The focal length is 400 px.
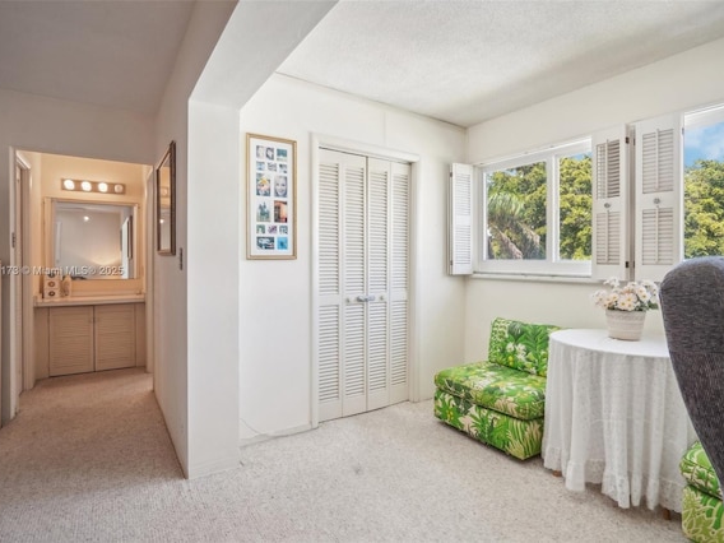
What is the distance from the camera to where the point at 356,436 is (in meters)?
2.78

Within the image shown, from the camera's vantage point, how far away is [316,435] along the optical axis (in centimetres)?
279

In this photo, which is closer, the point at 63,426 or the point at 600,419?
the point at 600,419

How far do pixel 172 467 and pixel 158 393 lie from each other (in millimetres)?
1206

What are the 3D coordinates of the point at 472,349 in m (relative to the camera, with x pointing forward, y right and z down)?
(3.73, 1.03, 0.73)

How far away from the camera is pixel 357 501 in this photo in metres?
2.00

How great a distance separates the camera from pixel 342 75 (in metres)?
2.73

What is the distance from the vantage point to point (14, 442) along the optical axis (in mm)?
2673

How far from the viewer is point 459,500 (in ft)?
6.58

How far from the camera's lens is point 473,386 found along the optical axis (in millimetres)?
2631

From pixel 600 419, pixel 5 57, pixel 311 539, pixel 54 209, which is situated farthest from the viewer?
pixel 54 209

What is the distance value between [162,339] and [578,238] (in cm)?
329

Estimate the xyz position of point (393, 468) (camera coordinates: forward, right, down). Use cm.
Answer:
(233, 18, 115)

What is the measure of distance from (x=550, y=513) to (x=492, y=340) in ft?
4.64

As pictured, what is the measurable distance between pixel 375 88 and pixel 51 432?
3.35 m

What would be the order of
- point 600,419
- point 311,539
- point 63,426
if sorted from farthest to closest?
point 63,426 → point 600,419 → point 311,539

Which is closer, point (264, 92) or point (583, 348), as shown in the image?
point (583, 348)

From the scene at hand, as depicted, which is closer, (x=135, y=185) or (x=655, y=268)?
(x=655, y=268)

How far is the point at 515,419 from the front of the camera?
2.39 meters

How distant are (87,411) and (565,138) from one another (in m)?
4.31

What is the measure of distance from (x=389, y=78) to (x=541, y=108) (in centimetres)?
129

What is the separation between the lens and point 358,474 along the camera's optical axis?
226 centimetres

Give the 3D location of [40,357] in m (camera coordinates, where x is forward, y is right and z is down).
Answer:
(4.13, -3.28, 0.88)
